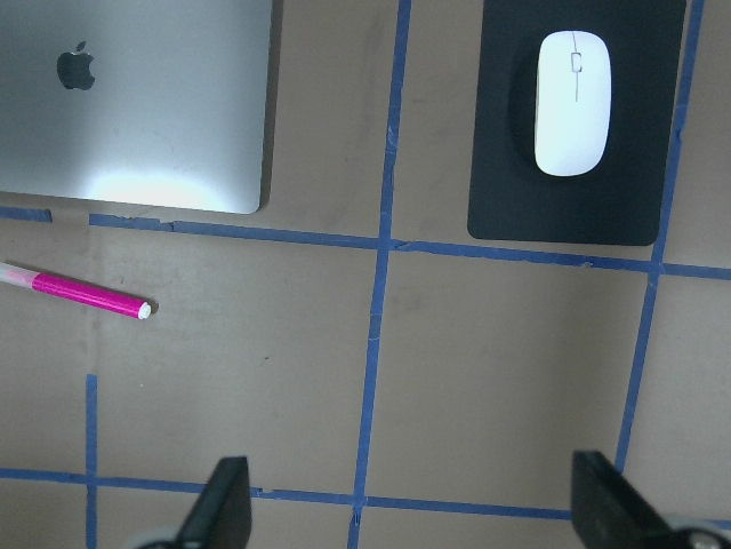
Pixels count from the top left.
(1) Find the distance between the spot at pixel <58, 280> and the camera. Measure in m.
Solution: Roughly 0.451 metres
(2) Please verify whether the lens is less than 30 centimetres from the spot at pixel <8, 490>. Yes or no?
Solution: No
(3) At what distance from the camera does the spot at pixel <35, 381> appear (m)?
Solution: Roughly 0.473 metres
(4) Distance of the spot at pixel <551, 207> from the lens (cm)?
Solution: Roughly 45.4 centimetres
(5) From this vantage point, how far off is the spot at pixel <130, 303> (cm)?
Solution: Roughly 45.2 centimetres
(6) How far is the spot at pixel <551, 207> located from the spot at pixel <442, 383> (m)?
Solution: Roughly 0.181 metres
